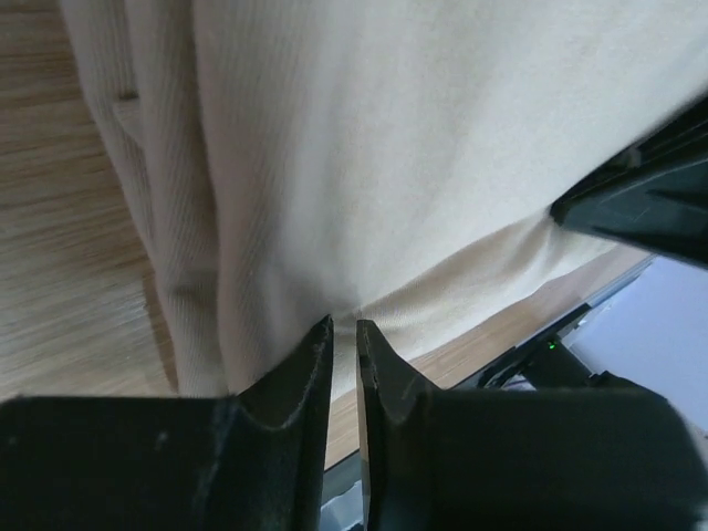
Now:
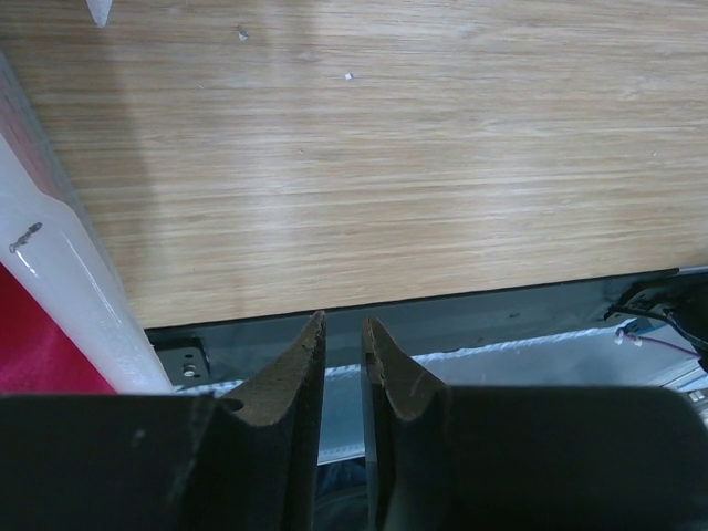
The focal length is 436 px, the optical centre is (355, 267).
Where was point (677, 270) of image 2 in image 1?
[514, 347]
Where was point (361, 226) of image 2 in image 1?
hidden
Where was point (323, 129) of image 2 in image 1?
hidden
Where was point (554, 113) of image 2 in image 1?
hidden
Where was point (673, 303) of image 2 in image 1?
[520, 369]
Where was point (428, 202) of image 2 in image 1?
hidden
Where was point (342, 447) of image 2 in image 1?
out of view
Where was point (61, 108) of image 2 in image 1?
out of view
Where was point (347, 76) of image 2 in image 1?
hidden
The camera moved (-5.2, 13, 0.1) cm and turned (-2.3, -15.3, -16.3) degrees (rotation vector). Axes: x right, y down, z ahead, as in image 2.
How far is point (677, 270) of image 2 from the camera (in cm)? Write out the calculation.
In image 1: (514, 347)
Lens distortion: small
With the camera's turn undone = (514, 347) rotated by (2.3, 15.3, 16.3) degrees = (627, 404)
Disparity in y = 404 - 270 = 134 px
Pixels from centre = 404 - 267 = 137 px
Depth = (focal length · move down - pixels from centre · move ahead) / disparity = (436 · 13 - 137 · 0.1) / 134 = (5668 - 13.7) / 134 = 5654.3 / 134 = 42.2 cm
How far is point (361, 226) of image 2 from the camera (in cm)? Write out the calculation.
In image 1: hidden, so can't triangulate
Depth by eye ≈ 26.5 cm
